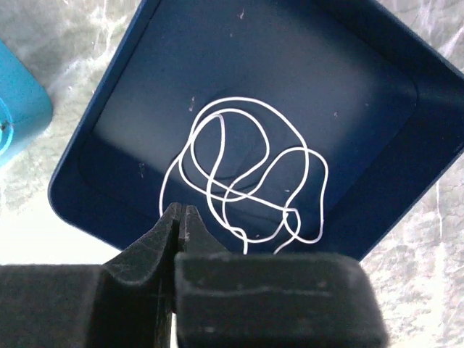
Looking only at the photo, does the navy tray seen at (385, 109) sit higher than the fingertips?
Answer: Yes.
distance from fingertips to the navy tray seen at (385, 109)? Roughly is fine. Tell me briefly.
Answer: About 166 mm from the navy tray seen at (385, 109).
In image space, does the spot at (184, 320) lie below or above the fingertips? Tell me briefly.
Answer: The spot at (184, 320) appears below the fingertips in the photo.
